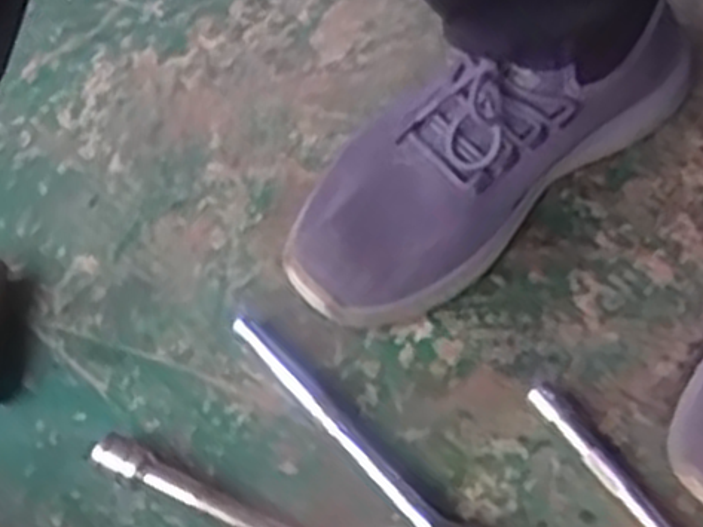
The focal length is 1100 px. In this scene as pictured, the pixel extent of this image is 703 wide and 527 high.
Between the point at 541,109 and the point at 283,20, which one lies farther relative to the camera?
the point at 283,20

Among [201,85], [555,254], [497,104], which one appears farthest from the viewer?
[201,85]

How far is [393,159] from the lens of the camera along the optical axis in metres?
0.582

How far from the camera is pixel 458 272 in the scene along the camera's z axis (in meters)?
0.587

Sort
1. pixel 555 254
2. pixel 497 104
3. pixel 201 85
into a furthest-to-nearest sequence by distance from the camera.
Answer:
pixel 201 85 > pixel 555 254 > pixel 497 104

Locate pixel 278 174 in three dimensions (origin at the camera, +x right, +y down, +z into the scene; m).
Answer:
(-0.042, -0.051, 0.638)

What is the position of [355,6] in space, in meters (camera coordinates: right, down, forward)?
(0.002, -0.161, 0.699)

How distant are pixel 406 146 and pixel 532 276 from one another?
0.101m

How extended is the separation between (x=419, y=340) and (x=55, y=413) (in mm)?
194

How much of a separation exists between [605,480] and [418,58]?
0.926 feet

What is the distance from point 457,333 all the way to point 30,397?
0.746 ft

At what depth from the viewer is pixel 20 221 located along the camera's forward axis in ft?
2.042

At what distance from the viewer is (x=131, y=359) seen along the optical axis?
22.77 inches

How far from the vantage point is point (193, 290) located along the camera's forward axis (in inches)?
23.80

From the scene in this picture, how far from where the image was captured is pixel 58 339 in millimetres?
586

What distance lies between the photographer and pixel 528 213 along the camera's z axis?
2.025 ft

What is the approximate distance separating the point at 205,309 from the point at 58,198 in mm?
115

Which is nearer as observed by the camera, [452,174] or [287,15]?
[452,174]

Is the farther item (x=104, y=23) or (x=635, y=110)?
(x=104, y=23)

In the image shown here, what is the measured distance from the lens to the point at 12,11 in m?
0.377

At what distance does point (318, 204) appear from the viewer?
586 millimetres

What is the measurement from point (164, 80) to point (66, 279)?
0.147 meters

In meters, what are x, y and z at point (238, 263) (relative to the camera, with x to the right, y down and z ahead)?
(-0.063, 0.000, 0.609)
